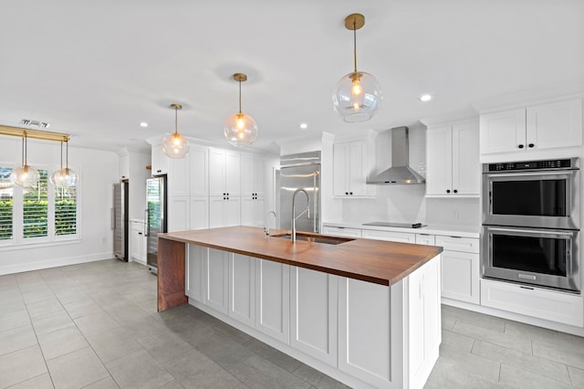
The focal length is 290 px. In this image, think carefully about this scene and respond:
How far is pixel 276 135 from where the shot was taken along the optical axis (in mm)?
5043

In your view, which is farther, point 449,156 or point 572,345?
point 449,156

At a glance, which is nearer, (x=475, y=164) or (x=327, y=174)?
(x=475, y=164)

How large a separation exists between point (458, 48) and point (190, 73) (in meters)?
2.17

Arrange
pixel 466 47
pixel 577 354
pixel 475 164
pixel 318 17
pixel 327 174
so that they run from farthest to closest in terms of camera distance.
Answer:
pixel 327 174
pixel 475 164
pixel 577 354
pixel 466 47
pixel 318 17

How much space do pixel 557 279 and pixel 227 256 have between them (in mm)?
3394

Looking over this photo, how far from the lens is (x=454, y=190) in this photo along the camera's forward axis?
3865 millimetres

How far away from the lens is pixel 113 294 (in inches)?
158

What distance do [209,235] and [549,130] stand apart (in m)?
3.77

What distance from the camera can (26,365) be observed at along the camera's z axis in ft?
7.67

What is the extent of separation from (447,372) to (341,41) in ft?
8.51

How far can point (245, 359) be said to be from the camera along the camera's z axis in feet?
7.86

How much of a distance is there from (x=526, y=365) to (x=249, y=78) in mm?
3356

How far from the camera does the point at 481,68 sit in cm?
243

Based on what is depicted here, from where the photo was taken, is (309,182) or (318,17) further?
(309,182)

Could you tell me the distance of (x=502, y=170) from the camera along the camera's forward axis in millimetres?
3252

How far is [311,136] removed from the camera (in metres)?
5.04

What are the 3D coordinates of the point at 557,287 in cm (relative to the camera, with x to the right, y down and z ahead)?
(271, 94, 292)

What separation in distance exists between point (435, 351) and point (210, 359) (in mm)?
1854

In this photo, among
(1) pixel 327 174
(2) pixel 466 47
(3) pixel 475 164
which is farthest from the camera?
(1) pixel 327 174

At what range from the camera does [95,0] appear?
159cm

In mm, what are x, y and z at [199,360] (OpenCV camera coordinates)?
(-772, 1381, 2389)

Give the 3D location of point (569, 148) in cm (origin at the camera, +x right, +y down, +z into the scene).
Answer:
(278, -46, 287)
